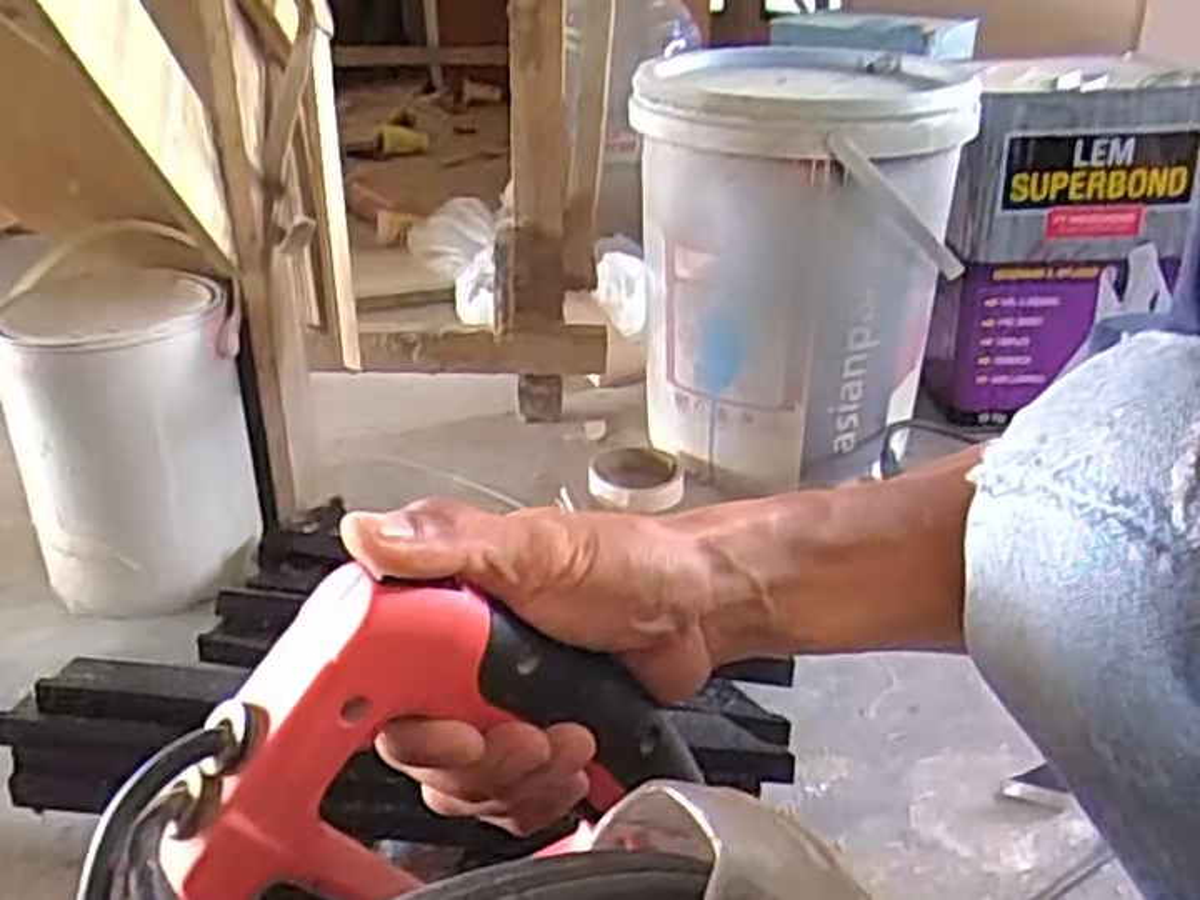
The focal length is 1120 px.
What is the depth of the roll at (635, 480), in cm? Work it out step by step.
Opposite edges: (587, 480), (684, 480)
True span ≈ 9.3 cm
Apparent span = 684 - 587 = 97 px
Distance = focal length * true span / apparent span = 1120 * 9.3 / 97 = 107.4 cm
